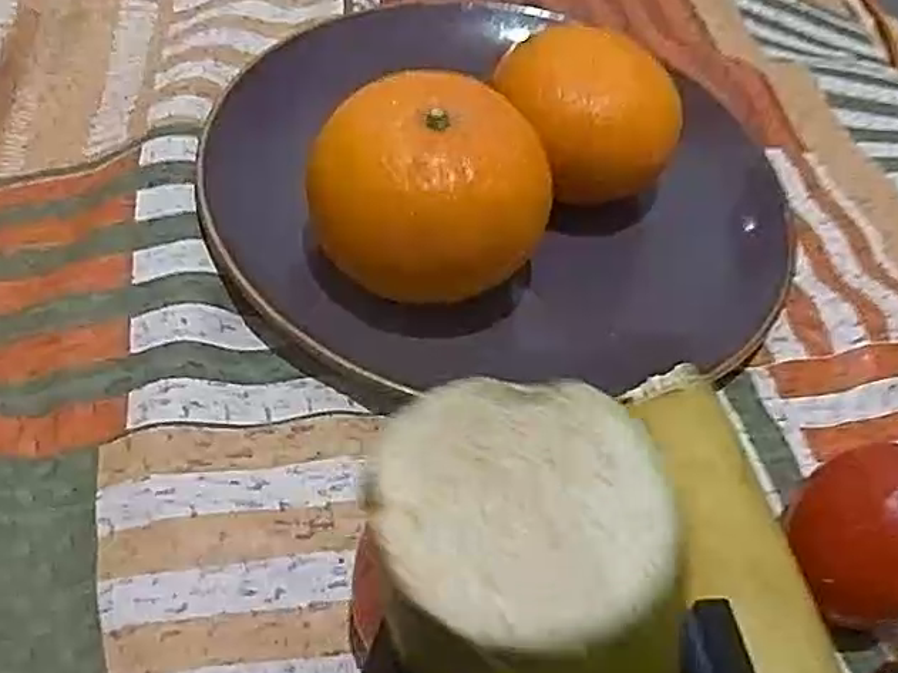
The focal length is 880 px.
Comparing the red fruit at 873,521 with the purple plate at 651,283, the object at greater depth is the purple plate.
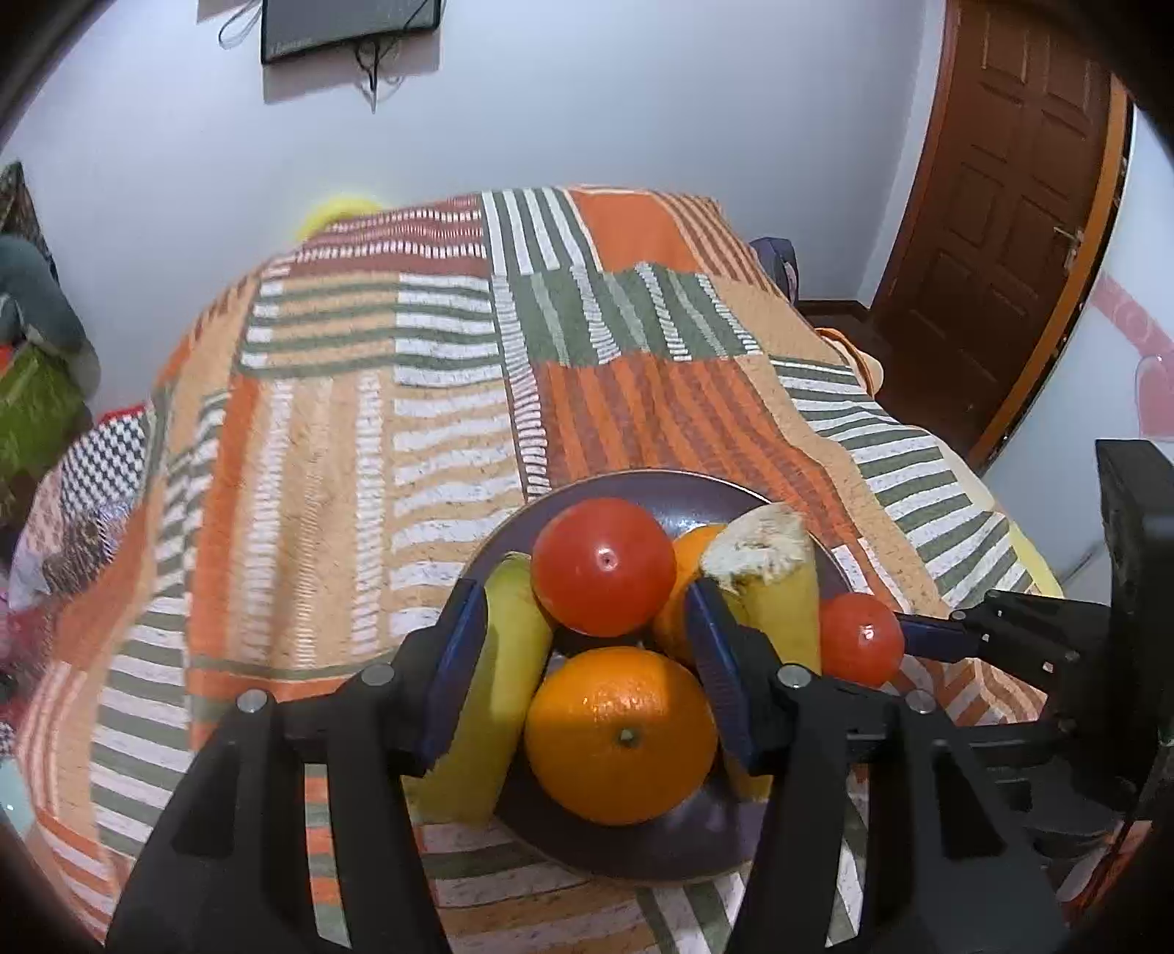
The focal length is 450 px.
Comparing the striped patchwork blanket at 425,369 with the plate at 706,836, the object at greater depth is the striped patchwork blanket.
